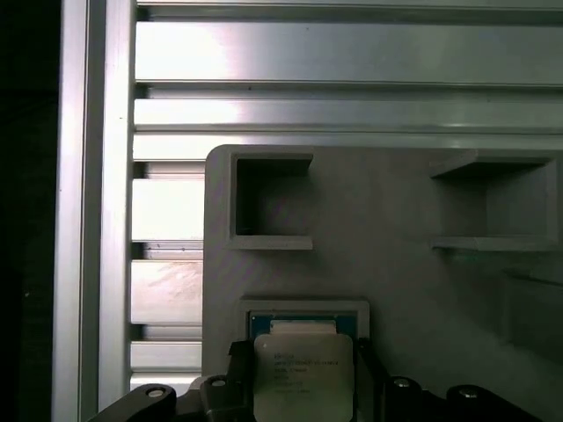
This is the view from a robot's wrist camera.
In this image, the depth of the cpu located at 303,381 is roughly 14.1 centimeters.
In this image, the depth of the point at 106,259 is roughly 17.1 centimeters.
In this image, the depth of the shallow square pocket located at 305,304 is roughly 15.3 centimeters.
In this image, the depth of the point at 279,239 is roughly 12.7 centimeters.
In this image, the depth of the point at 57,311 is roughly 16.9 centimeters.
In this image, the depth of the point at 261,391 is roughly 14.2 centimeters.
